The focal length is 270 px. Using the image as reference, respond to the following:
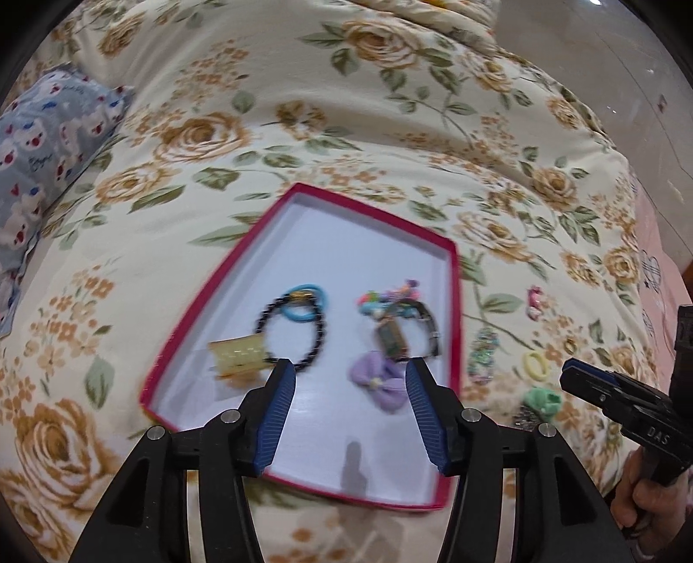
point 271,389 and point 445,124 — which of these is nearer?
point 271,389

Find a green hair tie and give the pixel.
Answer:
(542, 399)

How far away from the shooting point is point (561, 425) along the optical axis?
0.181 m

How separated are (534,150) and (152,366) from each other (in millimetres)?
858

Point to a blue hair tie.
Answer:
[304, 302]

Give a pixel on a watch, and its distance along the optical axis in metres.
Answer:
(393, 342), 0.211 metres

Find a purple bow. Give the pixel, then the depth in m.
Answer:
[379, 386], 0.188 m

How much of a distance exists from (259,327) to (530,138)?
0.753 m

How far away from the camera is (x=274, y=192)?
359 millimetres

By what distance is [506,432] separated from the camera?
0.213ft

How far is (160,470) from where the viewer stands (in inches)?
1.81

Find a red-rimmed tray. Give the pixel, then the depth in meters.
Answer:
[453, 302], 0.259 meters

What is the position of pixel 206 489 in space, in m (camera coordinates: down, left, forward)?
(0.049, 0.034, 0.043)

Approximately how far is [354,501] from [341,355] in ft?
0.380

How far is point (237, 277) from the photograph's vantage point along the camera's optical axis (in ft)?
0.760

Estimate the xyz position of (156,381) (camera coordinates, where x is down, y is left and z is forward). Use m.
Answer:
(0.065, 0.129, 0.139)

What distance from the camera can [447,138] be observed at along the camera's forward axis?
1.642ft

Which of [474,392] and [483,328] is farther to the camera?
[483,328]

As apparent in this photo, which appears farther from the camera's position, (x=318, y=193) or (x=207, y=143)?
(x=207, y=143)

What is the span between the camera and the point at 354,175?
0.417 metres

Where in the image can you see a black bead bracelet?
(294,332)

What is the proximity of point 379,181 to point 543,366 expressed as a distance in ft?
1.184

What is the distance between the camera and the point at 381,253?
30.3 cm
